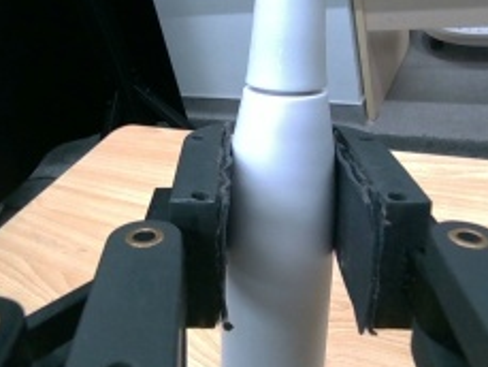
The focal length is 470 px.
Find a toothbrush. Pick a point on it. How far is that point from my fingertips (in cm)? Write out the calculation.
Where the fingertips would meet: pixel (274, 161), depth ≈ 11.2 cm
Toothbrush: pixel (284, 199), depth ≈ 9.0 cm
Ahead = object depth - fingertip depth = 9.0 - 11.2 = -2.2 cm
Right of the fingertips ≈ 0.0 cm
Down from the fingertips ≈ 0.6 cm
Distance = √(ahead² + right² + down²) = √((-2.2)² + 0.0² + 0.6²) = 2.3 cm
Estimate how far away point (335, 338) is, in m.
0.31
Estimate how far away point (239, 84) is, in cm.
172.8
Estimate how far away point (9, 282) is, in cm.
43.0
